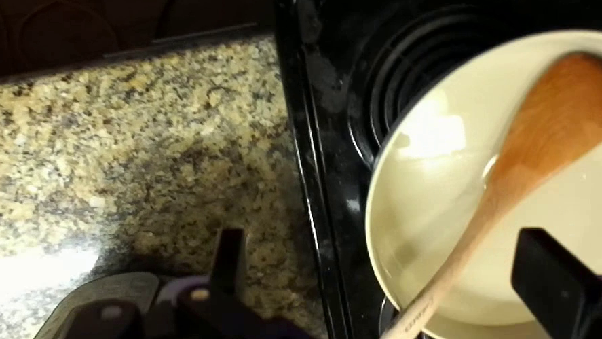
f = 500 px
The z-distance from the camera to the point at (354, 78) is 43cm.
The segment joining the point at (601, 99) and the point at (533, 276) has a length of 34cm.
The point at (601, 99) appears at a camera distance of 42cm.
Along the depth axis, the point at (93, 284) lies beyond the point at (533, 276) by 32cm.
The estimated distance from the point at (414, 32) to the point at (93, 284) is 37cm.
The camera sees the point at (414, 32) at a depth of 42cm.
The actual distance between the point at (354, 78) and the point at (120, 131) is close to 24cm.
